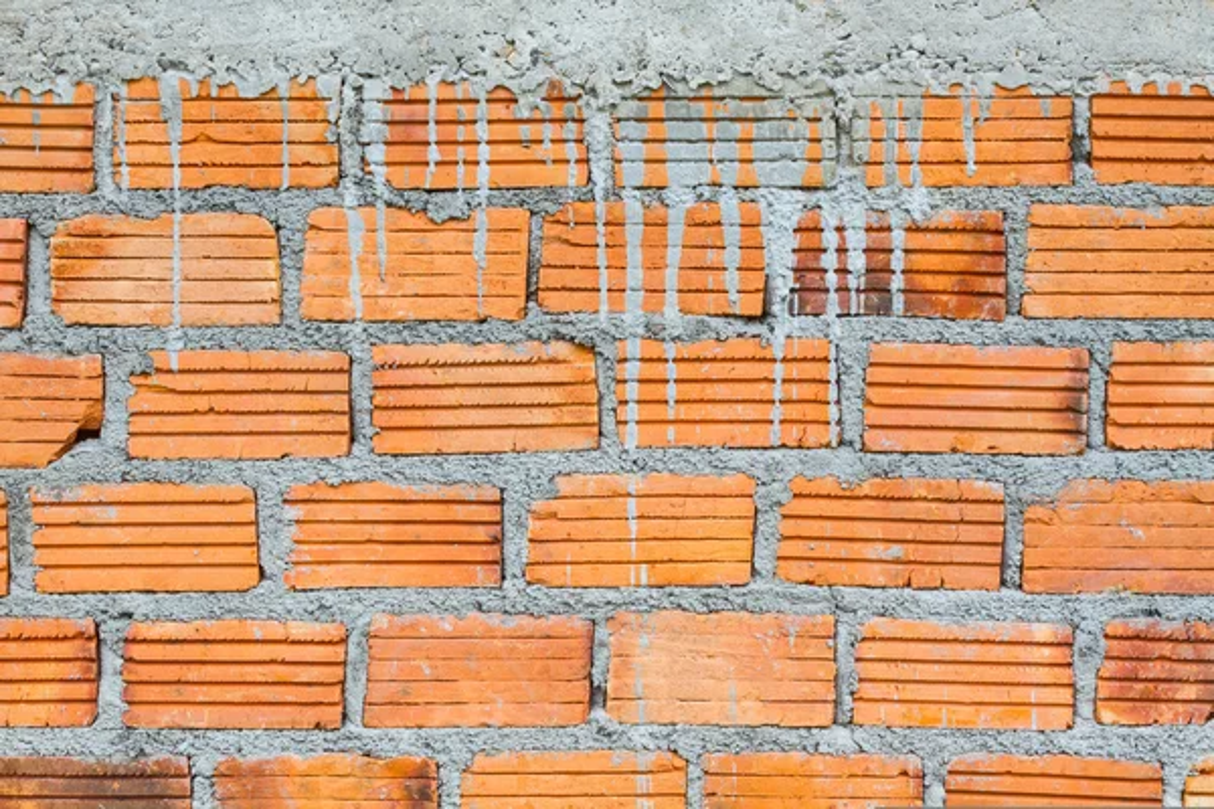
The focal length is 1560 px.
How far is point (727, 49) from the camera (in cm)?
107.3
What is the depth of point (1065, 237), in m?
1.082
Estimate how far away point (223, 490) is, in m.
1.094
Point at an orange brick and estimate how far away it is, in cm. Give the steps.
Position in the image: (976, 399)
Edge pixels: (864, 399), (1087, 401)
Span in the image = √((1087 - 864)² + (401 - 399)²) = 223 px
Physical span ≈ 15.5 cm
Depth = focal length · physical span / span in the image = 1560 · 15.5 / 223 = 108.4 cm
